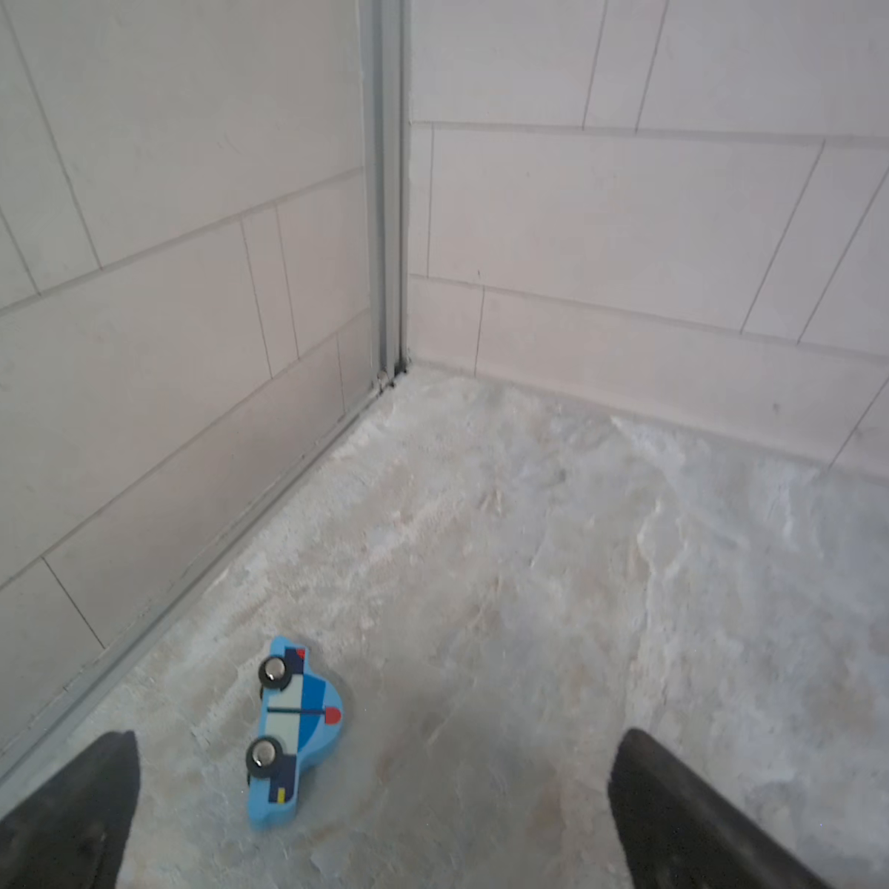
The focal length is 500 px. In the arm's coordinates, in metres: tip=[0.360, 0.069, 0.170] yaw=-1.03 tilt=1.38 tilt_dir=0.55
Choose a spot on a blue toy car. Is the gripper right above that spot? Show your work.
Blue toy car: pixel (293, 732)
Going straight down, the gripper lands: below the picture
Error right in the picture ≈ -0.039 m
Error up in the picture ≈ 0.064 m
Picture right, in the arm's axes = (cos(yaw), sin(yaw)) = (cos(-1.03), sin(-1.03)) = (0.515, -0.857)
Picture up, in the arm's axes = (-sin(yaw), cos(yaw)) = (0.857, 0.515)
Move = error right * picture right + error up * picture up = -0.039 * (0.515, -0.857) + 0.064 * (0.857, 0.515) = (0.035, 0.066) m
Goal = tip + move = (0.360, 0.069) + (0.035, 0.066) = (0.395, 0.135) m
Distance to move = sqrt(0.035^2 + 0.066^2) = 0.075 m
Lined up (within 0.02 m)? 0.075 >= 0.02, so no
